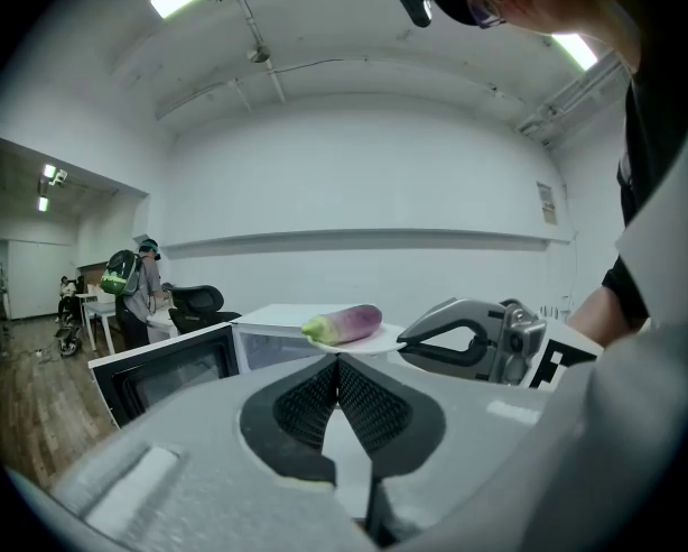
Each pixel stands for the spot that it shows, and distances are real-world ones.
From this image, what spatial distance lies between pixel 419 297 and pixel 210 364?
61.97 inches

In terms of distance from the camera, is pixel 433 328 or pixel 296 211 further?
pixel 296 211

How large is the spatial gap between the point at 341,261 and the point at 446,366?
55.09 inches

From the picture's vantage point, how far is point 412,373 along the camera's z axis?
7.2cm

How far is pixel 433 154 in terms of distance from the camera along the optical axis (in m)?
1.337

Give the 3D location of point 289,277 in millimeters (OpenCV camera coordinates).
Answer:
(-510, 17, 1547)

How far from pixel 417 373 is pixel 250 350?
604mm

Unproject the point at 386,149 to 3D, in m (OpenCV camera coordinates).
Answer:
(0.402, -1.188, 1.352)

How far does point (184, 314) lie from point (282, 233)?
100.5 cm

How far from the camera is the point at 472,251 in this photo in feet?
4.840

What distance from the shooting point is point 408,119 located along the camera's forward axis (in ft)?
4.367

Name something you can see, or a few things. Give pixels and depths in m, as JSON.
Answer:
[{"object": "eggplant", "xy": [345, 322], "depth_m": 0.185}]

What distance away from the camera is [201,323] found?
27.70 inches

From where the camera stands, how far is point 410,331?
0.566 ft

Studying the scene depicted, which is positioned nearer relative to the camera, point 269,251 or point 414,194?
point 414,194

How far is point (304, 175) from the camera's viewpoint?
1383 millimetres

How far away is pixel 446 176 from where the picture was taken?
1341 mm
